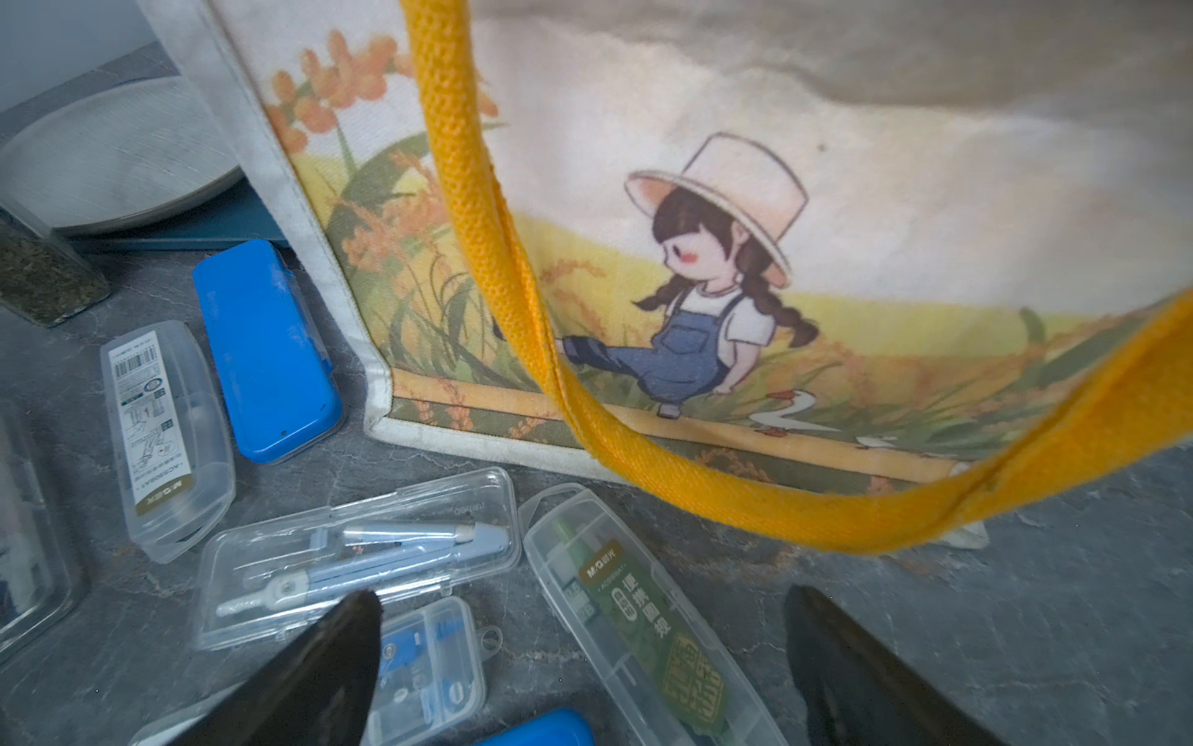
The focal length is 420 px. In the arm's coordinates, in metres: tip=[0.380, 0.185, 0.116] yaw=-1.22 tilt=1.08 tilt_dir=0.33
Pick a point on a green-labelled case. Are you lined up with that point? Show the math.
Green-labelled case: pixel (639, 620)
Going straight down, the gripper lands at: (577, 644)
Error right in the image ≈ 0.025 m
Error up in the image ≈ 0.007 m
Image right, in the arm's axes = (cos(yaw), sin(yaw)) = (cos(-1.22), sin(-1.22)) = (0.344, -0.939)
Image up, in the arm's axes = (-sin(yaw), cos(yaw)) = (0.939, 0.344)
Move = error right × image right + error up × image up = 0.025 × (0.344, -0.939) + 0.007 × (0.939, 0.344) = (0.015, -0.021) m
Goal = tip + move = (0.380, 0.185) + (0.015, -0.021) = (0.395, 0.164) m
Length of the move = √(0.015² + (-0.021)²) = 0.026 m
Lined up (within 0.02 m)? 0.026 ≥ 0.02, so no
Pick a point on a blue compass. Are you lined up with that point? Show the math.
Blue compass: pixel (398, 552)
Going straight down, the gripper lands at: (577, 644)
Error right in the image ≈ -0.084 m
Error up in the image ≈ 0.033 m
Image right, in the arm's axes = (cos(yaw), sin(yaw)) = (cos(-1.22), sin(-1.22)) = (0.344, -0.939)
Image up, in the arm's axes = (-sin(yaw), cos(yaw)) = (0.939, 0.344)
Move = error right × image right + error up × image up = -0.084 × (0.344, -0.939) + 0.033 × (0.939, 0.344) = (0.002, 0.090) m
Goal = tip + move = (0.380, 0.185) + (0.002, 0.090) = (0.382, 0.275) m
Length of the move = √(0.002² + 0.090²) = 0.090 m
Lined up (within 0.02 m)? 0.090 ≥ 0.02, so no
